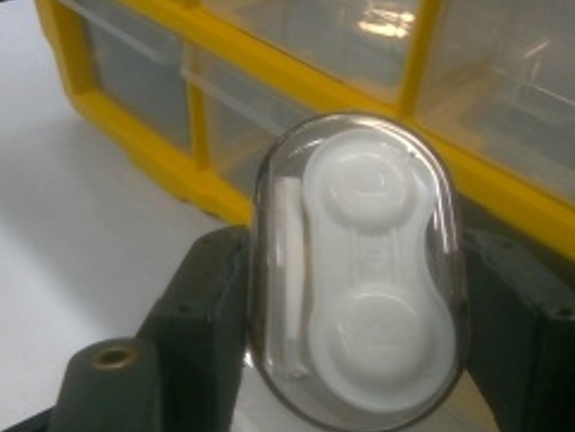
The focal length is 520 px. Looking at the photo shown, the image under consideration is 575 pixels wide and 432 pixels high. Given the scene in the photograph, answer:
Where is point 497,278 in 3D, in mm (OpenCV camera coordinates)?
(33, 10, 79)

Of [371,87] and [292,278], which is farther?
[371,87]

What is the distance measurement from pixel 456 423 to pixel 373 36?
16.9 cm

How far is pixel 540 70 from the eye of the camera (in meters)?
0.15

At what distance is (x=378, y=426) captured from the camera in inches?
3.09

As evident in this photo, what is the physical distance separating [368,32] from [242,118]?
95 mm

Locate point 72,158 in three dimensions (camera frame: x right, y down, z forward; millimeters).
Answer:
(-141, -38, 349)

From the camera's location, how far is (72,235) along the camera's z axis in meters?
0.30

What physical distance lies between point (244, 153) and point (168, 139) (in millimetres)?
70

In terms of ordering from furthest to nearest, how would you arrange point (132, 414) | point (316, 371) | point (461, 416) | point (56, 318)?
point (56, 318)
point (461, 416)
point (316, 371)
point (132, 414)

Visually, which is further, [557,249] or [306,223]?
[557,249]

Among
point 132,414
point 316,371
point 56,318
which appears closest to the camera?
point 132,414

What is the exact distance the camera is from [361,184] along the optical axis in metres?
0.09

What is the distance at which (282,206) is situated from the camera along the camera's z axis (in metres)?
0.09

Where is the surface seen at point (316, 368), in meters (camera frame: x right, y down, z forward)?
(0.004, 0.023, 0.077)

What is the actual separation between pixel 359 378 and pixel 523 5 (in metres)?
0.12

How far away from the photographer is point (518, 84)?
0.506ft

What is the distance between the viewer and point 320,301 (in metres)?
0.08

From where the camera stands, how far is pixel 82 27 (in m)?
0.33

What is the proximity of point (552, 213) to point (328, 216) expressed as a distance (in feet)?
0.34

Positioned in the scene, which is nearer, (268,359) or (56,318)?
(268,359)

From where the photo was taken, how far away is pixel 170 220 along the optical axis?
1.022 ft

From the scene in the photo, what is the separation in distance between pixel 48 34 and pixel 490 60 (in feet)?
0.94
